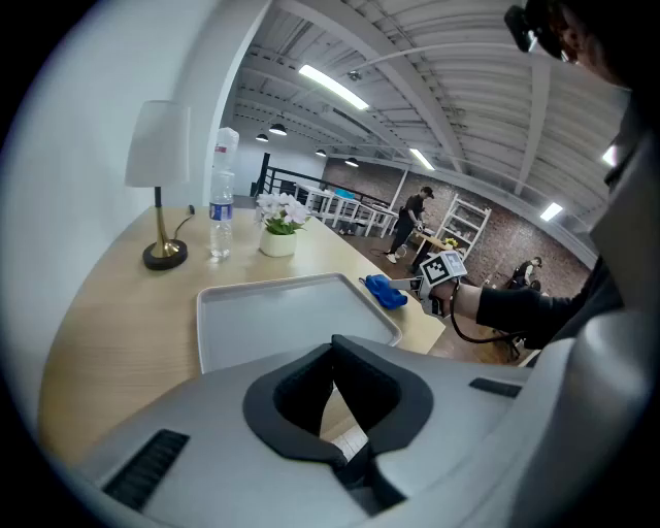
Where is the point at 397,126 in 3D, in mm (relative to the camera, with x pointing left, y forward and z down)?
(-1646, 3013, -3379)

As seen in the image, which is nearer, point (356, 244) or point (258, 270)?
point (258, 270)

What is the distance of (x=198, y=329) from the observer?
19.1 cm

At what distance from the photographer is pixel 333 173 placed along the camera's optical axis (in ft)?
19.81

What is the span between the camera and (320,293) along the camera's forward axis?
15.80 inches

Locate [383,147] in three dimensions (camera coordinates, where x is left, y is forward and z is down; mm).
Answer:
(-1796, 4628, -3966)

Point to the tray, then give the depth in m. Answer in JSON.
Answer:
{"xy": [290, 309], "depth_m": 0.324}

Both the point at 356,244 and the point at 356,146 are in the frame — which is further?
the point at 356,146

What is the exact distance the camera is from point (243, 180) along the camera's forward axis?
4.49m

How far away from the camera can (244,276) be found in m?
0.38

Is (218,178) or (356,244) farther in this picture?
(356,244)

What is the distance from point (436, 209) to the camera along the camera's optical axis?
161.47 inches

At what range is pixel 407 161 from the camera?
4542 millimetres

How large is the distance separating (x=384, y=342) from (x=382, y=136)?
16.800 ft

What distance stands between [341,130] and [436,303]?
228.88 inches

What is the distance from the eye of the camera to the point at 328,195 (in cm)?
310.7

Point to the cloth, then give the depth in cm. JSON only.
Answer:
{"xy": [387, 292], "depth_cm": 45.4}

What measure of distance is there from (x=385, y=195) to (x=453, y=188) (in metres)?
2.31

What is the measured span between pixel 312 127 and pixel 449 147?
4.41 m
